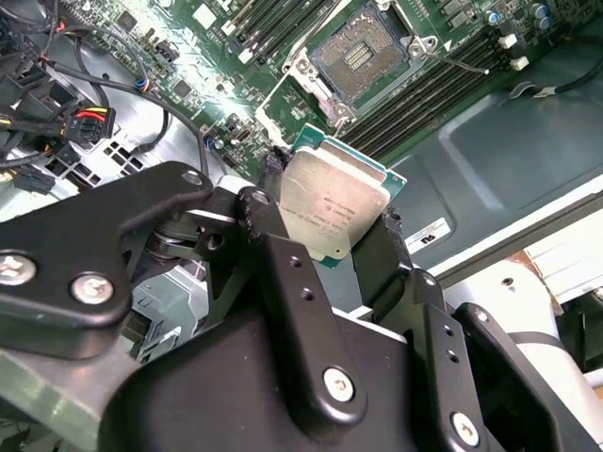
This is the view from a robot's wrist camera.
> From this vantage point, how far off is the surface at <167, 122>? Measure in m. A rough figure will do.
0.32m
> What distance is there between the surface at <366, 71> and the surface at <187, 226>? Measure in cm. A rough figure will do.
23cm
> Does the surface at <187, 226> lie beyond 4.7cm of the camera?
Yes
